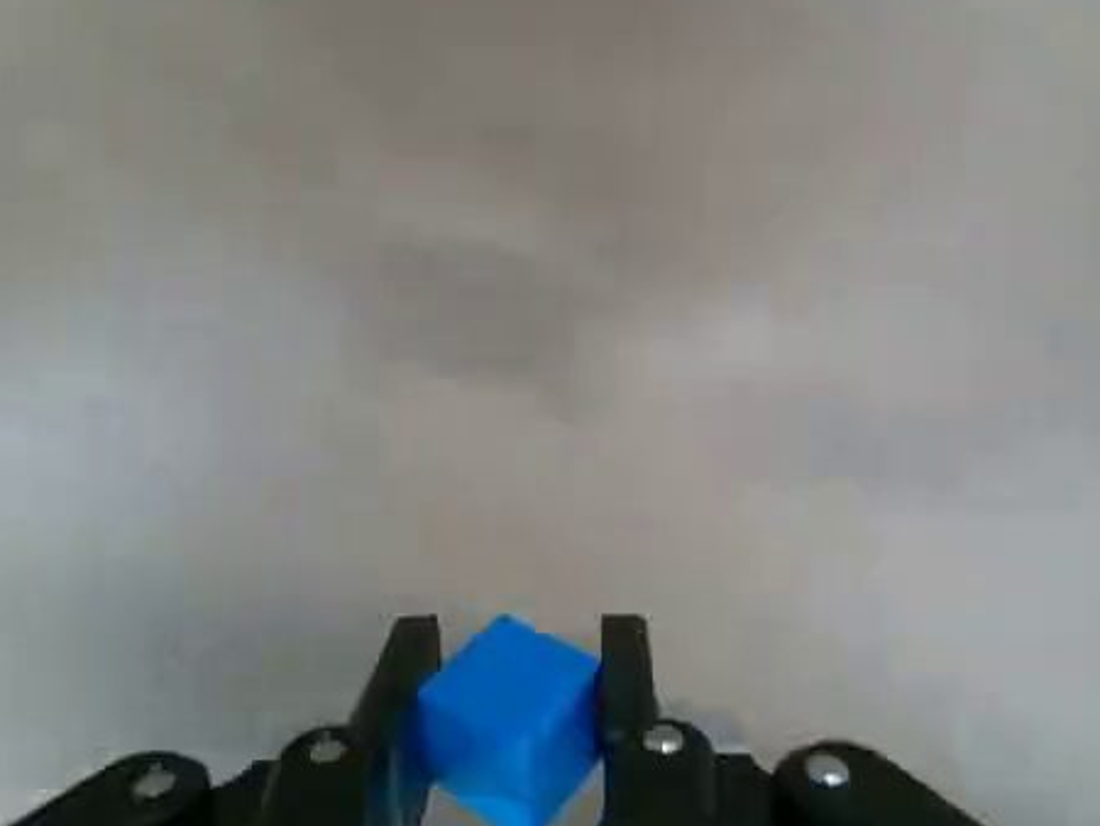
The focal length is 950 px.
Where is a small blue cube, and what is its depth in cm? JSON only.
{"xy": [507, 722], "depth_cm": 12.4}
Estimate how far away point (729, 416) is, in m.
0.196
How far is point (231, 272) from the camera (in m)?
0.206
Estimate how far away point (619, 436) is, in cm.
20.1
